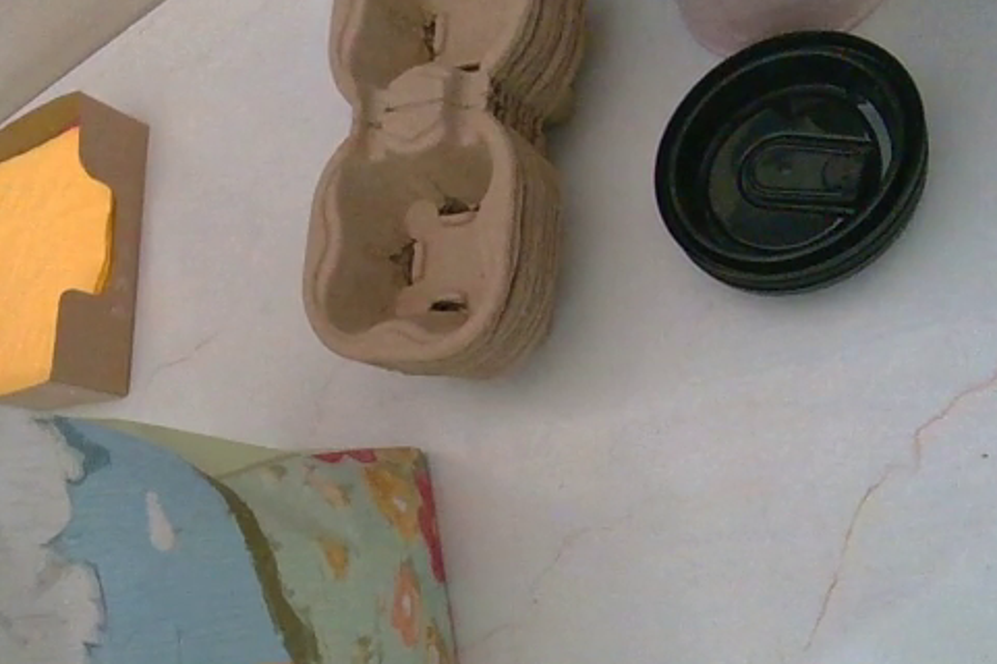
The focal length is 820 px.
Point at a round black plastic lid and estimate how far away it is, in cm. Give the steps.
Pixel: (790, 169)
Edge pixels: (740, 54), (850, 273)
Size in pixels = √((850 - 740)² + (273 - 54)²) = 245 px
True size ≈ 9.2 cm
Depth = focal length × true size / size in pixels = 820 × 9.2 / 245 = 30.8 cm
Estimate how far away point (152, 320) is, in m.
0.564
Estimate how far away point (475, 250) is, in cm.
36.2
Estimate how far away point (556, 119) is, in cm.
38.3
